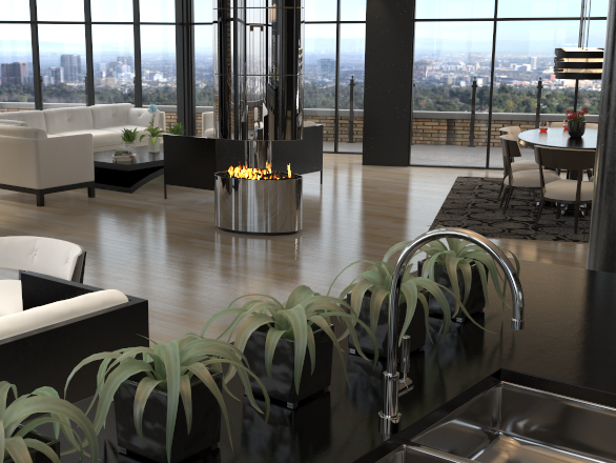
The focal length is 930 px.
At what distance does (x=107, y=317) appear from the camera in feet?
12.2

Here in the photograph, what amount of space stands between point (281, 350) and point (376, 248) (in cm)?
633

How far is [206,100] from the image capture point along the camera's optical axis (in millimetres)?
15312

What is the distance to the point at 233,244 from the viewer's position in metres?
8.36

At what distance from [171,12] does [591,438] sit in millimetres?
13635

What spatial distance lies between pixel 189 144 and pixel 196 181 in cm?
41

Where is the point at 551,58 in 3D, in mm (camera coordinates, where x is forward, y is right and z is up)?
(12767, 3246, 2313)

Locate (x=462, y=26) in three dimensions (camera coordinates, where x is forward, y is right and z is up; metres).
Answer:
(12.97, 2.10, 2.80)

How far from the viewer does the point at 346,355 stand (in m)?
2.29

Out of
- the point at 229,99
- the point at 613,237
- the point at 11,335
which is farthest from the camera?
the point at 229,99

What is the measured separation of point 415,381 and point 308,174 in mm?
10608

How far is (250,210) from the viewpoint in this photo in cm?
870

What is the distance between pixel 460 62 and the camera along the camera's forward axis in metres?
13.1

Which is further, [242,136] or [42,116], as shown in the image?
[42,116]

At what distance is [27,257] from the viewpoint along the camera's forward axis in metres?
5.42

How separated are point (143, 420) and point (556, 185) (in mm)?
7921

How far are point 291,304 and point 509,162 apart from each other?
313 inches

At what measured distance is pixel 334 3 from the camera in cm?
1450

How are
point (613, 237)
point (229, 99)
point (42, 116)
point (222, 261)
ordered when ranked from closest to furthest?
point (613, 237) < point (222, 261) < point (229, 99) < point (42, 116)

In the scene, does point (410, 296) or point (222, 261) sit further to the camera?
point (222, 261)

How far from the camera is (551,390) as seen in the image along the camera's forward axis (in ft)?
7.09

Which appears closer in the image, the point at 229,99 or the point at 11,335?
the point at 11,335

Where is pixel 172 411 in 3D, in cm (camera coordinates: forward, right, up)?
(158, -23, -31)
